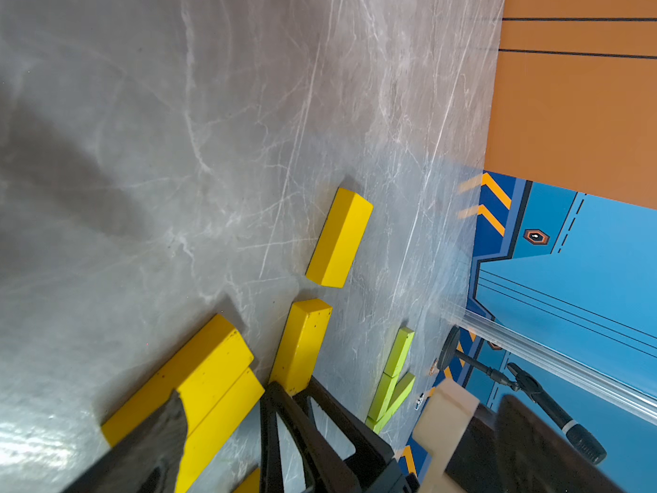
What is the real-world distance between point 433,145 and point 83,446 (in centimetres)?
32.2

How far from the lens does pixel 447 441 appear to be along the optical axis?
157 millimetres

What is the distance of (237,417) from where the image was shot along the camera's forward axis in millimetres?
177

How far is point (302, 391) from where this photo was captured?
236 millimetres

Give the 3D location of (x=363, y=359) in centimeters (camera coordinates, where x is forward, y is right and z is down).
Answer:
(35.3, 3.9, 11.5)

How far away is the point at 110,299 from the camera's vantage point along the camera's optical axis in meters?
0.119

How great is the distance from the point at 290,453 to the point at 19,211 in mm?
260

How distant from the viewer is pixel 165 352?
5.73 inches

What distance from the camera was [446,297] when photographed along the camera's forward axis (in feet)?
2.095

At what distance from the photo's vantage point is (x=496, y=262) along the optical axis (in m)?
0.725

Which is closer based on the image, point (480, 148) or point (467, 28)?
point (467, 28)

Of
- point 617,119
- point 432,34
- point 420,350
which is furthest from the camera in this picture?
point 420,350

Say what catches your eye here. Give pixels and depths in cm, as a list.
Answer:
- yellow block (300, 343): 21.0 cm

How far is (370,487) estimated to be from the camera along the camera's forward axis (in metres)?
0.190

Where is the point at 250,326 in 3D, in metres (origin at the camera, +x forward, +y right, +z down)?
(0.185, -0.044, 0.042)

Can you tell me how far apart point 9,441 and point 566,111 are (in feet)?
1.821

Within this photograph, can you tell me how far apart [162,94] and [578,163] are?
535 millimetres

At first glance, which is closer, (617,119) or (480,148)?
(617,119)
